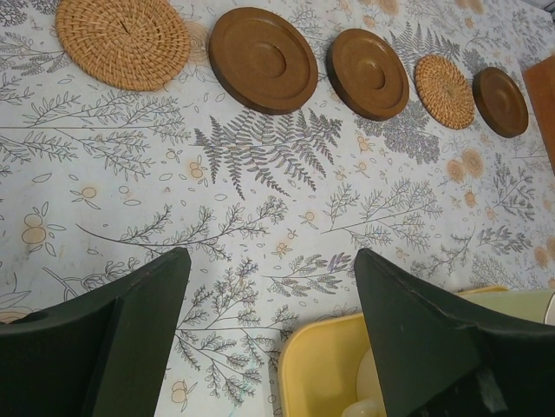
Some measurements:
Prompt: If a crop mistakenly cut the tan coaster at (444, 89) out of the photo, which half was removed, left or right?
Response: right

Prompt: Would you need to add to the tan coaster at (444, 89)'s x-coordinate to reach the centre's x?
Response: no

